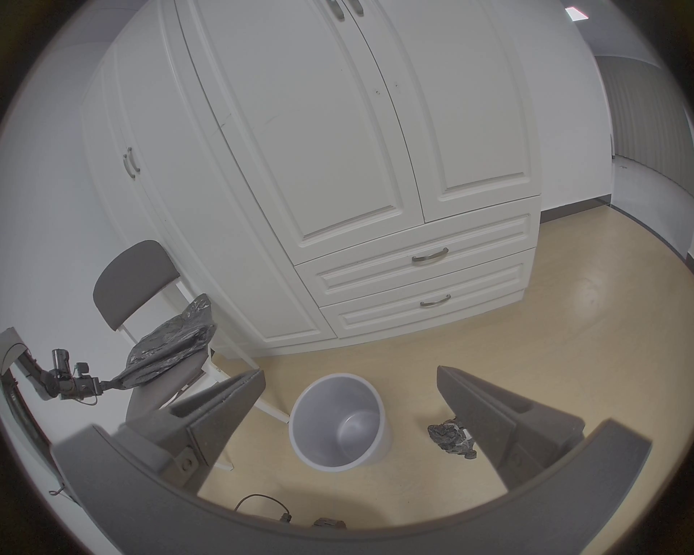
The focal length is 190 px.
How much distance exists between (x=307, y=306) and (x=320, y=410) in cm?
34.5

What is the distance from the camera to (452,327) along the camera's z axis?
67.1 centimetres

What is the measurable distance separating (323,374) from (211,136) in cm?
89.4

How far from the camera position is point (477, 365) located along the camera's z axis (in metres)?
0.51

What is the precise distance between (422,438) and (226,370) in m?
1.07

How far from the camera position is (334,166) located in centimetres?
39.8

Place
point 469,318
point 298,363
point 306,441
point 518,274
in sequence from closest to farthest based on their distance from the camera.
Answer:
point 306,441, point 518,274, point 469,318, point 298,363

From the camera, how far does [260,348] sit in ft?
2.81

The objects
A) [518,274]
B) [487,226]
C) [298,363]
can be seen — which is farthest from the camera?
[298,363]

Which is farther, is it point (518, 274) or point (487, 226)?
point (518, 274)

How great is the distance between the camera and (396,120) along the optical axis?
0.33 metres

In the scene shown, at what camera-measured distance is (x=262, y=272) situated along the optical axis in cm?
58.5

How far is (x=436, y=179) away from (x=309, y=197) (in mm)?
319

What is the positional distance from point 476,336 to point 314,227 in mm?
683

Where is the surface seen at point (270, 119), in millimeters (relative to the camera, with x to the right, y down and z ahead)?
(-175, -368, 332)

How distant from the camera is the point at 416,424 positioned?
1.481 ft

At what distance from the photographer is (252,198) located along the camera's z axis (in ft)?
1.46

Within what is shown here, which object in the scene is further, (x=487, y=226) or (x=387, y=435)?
(x=487, y=226)

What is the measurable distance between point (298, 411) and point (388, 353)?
0.42 meters

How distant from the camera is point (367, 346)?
0.76m

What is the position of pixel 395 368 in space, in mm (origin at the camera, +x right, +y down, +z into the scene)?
(183, 332, 636)

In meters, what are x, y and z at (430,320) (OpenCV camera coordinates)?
(0.326, 0.165, 0.675)
